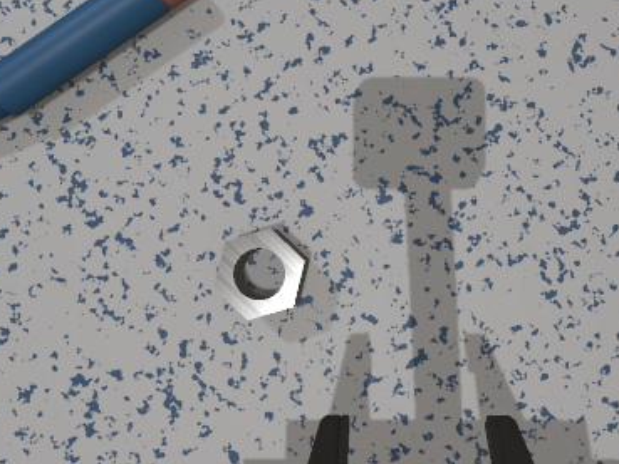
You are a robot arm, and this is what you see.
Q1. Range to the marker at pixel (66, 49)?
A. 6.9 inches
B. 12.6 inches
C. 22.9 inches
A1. A

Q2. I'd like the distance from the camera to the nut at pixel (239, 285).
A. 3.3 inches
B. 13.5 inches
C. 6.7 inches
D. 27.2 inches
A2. C

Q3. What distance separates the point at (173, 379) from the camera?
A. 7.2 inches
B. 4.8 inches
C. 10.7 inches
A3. A

